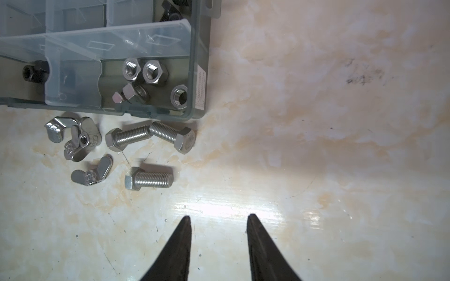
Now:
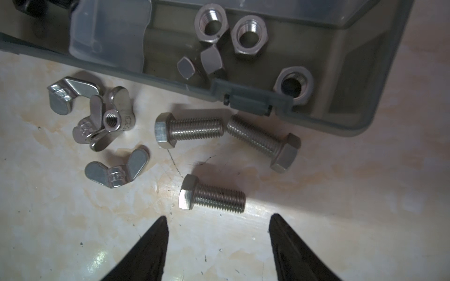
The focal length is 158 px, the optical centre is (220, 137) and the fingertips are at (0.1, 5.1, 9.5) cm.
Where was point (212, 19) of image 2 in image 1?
[132, 66]
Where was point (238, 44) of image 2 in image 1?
[146, 78]
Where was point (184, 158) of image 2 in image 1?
[133, 157]
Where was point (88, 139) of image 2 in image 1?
[71, 154]
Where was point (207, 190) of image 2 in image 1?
[143, 175]
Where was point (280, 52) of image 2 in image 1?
[177, 77]
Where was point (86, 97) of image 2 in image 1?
[69, 128]
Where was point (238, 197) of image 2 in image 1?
[164, 177]
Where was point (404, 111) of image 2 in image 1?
[254, 99]
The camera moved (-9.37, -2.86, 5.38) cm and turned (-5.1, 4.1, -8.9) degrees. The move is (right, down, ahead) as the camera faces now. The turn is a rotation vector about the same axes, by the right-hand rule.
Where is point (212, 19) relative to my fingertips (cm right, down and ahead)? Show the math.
Match in image 1: (132, 66)
Lens distortion: small
With the camera's turn undone = (132, 66) rotated by (5.1, -4.1, 8.9) degrees = (126, 30)
Shift in x = 126 - 212 = -86 px
Pixels from centre = 126 - 220 = -94 px
Depth = (focal length * move right - pixels from centre * move ahead) / shift = (158 * (-9.37) - (-94) * 5.38) / (-86) = (-1480.46 - (-505.72)) / (-86) = -974.74 / (-86) = 11.3 cm
Right of the camera: about -0.6 cm
Down from the camera: about -7.8 cm
Offset = (right, down, depth) - fingertips = (-0.6, -7.8, 11.3) - (0.1, 5.1, 9.5) = (-0.7, -12.9, 1.8) cm
If I closed now, would that point be between the fingertips? no
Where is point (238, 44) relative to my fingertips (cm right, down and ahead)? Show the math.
Match in image 1: (146, 78)
Lens distortion: small
With the camera's turn undone = (146, 78) rotated by (5.1, -4.1, 8.9) degrees = (140, 46)
Shift in x = 140 - 238 = -98 px
Pixels from centre = 140 - 220 = -80 px
Depth = (focal length * move right - pixels from centre * move ahead) / shift = (158 * (-9.37) - (-80) * 5.38) / (-98) = (-1480.46 - (-430.4)) / (-98) = -1050.06 / (-98) = 10.7 cm
Right of the camera: about 1.2 cm
Down from the camera: about -5.8 cm
Offset = (right, down, depth) - fingertips = (1.2, -5.8, 10.7) - (0.1, 5.1, 9.5) = (1.1, -10.9, 1.2) cm
If I closed now, would that point be between the fingertips? no
